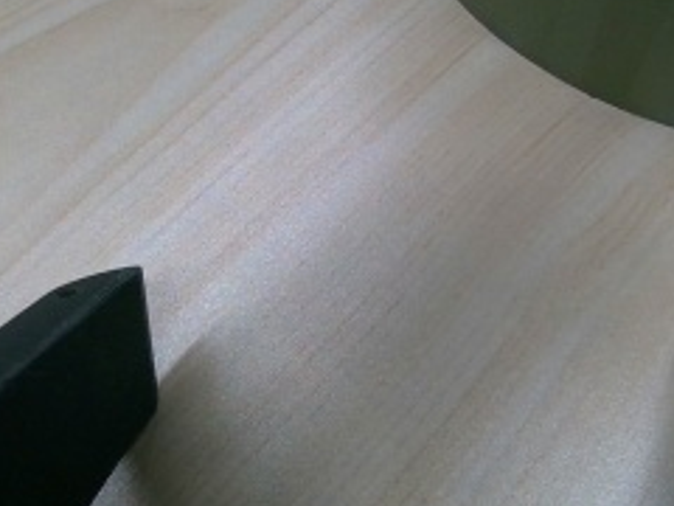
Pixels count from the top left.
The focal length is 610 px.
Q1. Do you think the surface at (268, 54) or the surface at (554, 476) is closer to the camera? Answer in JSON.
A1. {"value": "surface at (554, 476)"}

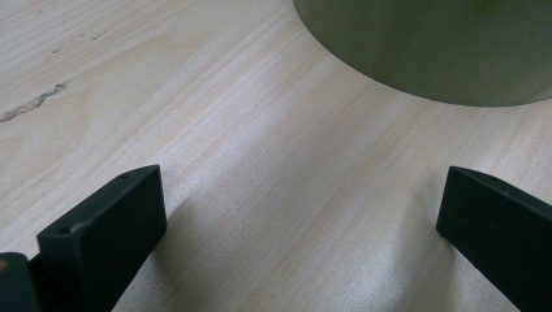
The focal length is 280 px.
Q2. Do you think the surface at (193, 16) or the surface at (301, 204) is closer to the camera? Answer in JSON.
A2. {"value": "surface at (301, 204)"}

